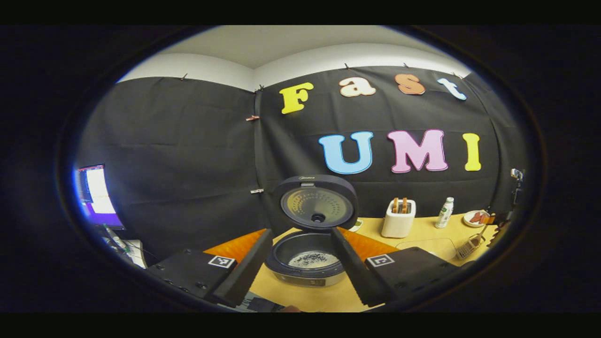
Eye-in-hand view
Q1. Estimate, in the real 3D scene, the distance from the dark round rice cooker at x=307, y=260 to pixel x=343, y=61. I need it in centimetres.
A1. ~138.6 cm

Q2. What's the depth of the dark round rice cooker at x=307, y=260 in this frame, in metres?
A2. ~0.399 m

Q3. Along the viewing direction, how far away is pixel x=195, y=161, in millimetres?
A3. ~779 mm

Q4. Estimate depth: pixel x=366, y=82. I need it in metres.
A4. ~0.745 m

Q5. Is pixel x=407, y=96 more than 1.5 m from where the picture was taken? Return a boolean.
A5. False

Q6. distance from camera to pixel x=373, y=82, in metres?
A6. ~0.724 m

